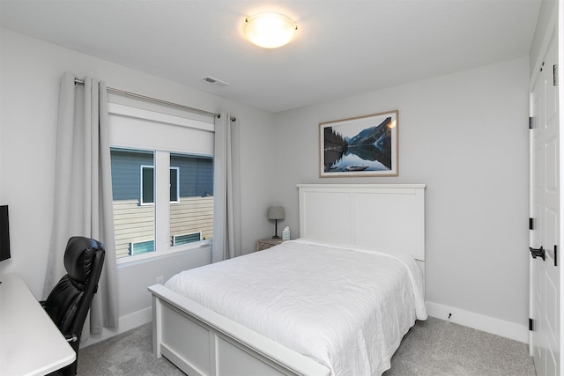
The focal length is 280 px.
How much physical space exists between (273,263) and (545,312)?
194cm

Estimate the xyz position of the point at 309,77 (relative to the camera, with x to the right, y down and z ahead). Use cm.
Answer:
(30, -119, 298)

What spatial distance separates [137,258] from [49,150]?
1.29 m

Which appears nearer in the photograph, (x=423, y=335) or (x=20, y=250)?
(x=20, y=250)

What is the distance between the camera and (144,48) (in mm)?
2389

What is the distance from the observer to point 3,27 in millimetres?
2088

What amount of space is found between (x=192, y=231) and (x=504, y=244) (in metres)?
3.30

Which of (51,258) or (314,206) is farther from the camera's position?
(314,206)

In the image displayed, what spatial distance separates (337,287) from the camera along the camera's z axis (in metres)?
2.04

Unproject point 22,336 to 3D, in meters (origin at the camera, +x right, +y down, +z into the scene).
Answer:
(-1.13, 0.65, 1.21)

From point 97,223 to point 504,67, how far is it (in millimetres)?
3958

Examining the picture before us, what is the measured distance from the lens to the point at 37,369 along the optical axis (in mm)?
1001

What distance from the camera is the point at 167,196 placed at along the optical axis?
3.18m

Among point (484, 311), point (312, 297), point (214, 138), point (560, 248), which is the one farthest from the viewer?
point (214, 138)

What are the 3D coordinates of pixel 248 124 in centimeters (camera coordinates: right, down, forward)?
(-49, -91, 401)

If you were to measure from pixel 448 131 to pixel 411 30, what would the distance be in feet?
4.16

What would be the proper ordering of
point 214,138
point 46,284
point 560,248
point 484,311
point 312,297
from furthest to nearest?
1. point 214,138
2. point 484,311
3. point 46,284
4. point 312,297
5. point 560,248

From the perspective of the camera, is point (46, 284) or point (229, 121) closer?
point (46, 284)

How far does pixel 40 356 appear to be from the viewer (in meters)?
1.08

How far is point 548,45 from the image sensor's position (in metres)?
1.57

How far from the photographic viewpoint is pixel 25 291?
1.74 m

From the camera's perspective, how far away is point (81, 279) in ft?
5.30

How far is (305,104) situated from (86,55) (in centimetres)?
255
